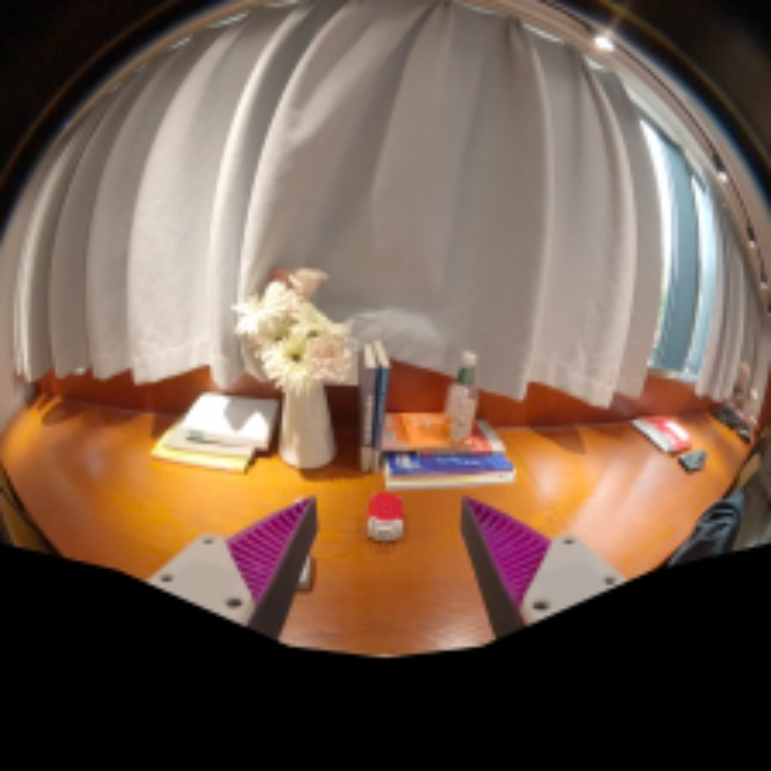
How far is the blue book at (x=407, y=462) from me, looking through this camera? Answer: ~24.8 inches
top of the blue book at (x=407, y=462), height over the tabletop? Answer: ~1.1 inches
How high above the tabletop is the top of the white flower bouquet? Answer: ~15.3 inches
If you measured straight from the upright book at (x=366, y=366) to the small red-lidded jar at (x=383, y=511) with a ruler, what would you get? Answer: ~10.3 inches
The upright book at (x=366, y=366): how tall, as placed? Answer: ~9.4 inches
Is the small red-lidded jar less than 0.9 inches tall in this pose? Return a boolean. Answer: False
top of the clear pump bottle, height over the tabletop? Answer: ~9.6 inches
